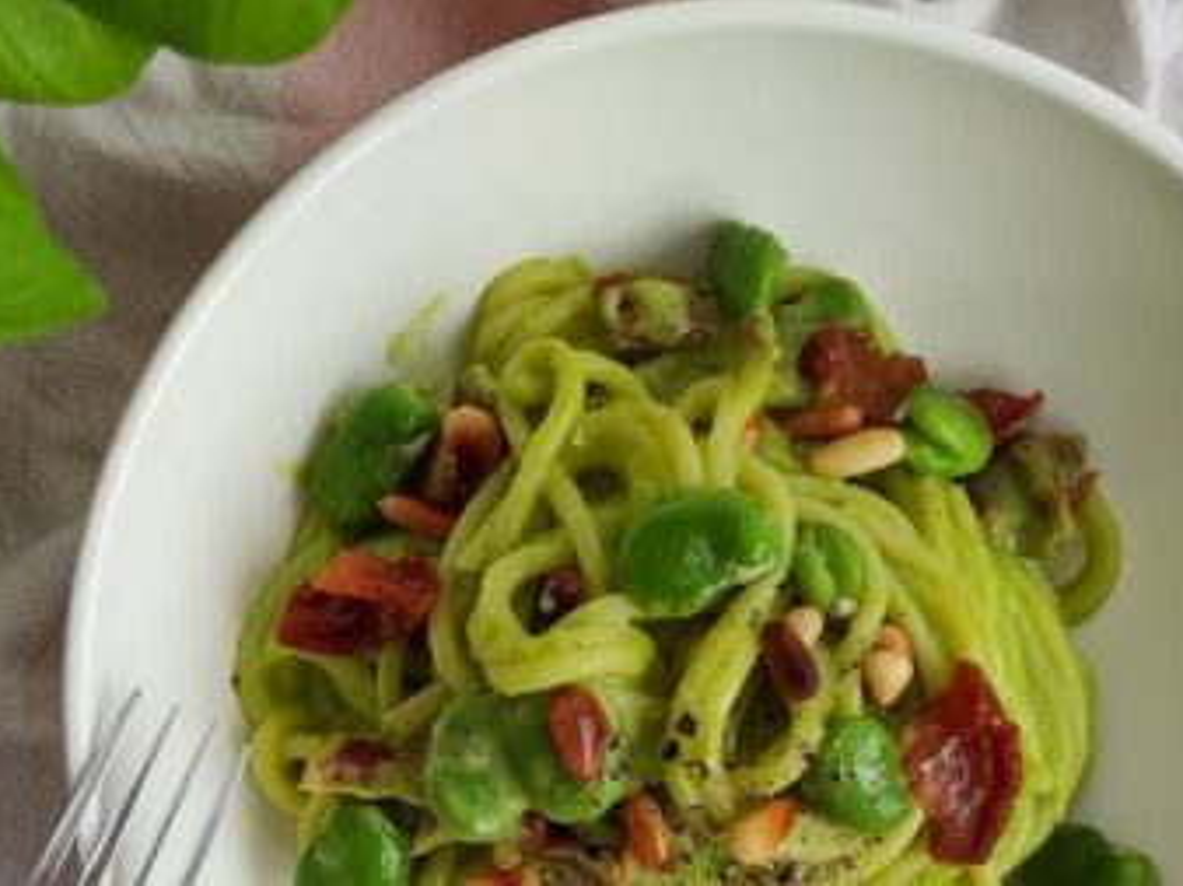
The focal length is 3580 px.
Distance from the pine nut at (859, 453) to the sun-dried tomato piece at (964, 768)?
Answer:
4.4cm
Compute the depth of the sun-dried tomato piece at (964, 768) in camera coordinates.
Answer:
46.9cm
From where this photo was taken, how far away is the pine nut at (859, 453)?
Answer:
48.0cm
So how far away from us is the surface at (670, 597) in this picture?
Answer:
45.5cm
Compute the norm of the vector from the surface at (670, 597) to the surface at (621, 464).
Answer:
3.3cm
